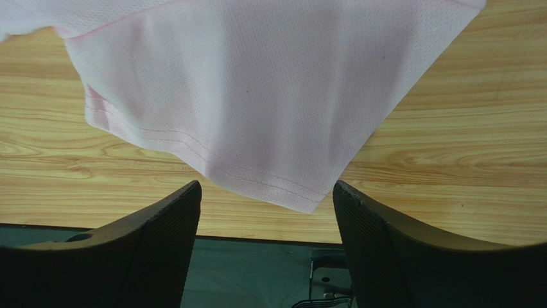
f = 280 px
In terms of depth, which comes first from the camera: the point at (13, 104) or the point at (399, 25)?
That would be the point at (399, 25).

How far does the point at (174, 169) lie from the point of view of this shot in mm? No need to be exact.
It's roughly 180 mm from the lens.

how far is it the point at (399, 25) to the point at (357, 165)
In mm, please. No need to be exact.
It's about 77 mm.

